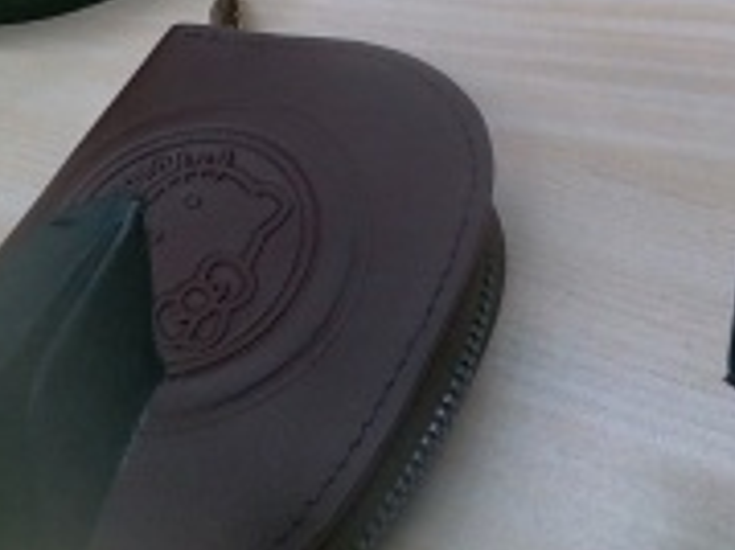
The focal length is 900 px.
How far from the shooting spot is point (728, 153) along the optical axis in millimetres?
166

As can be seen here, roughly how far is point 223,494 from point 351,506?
1.8cm

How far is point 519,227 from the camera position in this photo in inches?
6.66

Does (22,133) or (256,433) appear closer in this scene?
(256,433)

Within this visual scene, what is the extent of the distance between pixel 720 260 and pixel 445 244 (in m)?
0.053

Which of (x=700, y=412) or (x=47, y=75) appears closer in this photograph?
(x=700, y=412)

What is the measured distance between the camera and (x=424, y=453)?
5.42 inches

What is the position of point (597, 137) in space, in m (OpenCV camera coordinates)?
(0.045, -0.027, 0.174)

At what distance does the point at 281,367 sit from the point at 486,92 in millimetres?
82

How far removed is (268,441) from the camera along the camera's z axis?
0.427ft

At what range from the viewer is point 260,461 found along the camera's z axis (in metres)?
0.129

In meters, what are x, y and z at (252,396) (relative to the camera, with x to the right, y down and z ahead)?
(-0.017, 0.018, 0.134)

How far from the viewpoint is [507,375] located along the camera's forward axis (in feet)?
0.514

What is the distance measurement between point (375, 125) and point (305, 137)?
0.013 m

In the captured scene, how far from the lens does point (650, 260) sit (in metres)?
0.160

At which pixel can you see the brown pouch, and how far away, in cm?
[289,318], 13.9 cm

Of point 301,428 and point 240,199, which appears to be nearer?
point 301,428

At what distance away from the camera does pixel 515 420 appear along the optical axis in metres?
0.153
